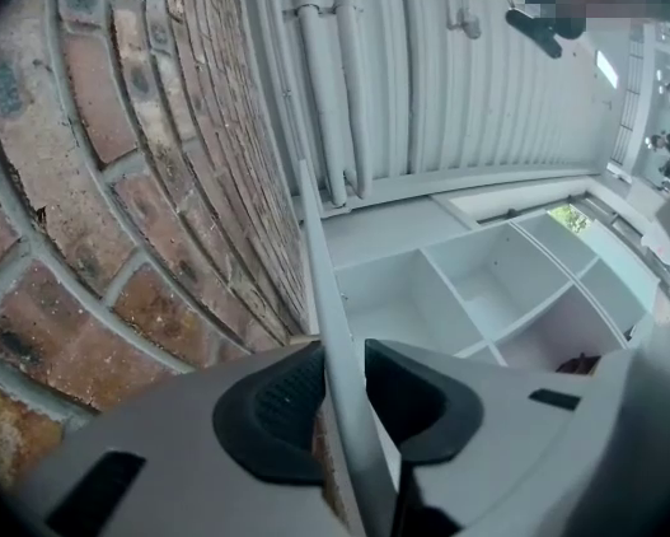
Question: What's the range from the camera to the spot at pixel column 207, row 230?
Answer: 208 millimeters

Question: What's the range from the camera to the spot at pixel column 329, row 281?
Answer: 130 millimeters

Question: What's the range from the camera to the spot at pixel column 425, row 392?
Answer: 68 millimeters

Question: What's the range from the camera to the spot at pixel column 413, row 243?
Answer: 1042 millimeters

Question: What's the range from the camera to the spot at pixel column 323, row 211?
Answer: 1036 millimeters

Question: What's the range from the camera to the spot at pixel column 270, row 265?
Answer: 437 millimeters

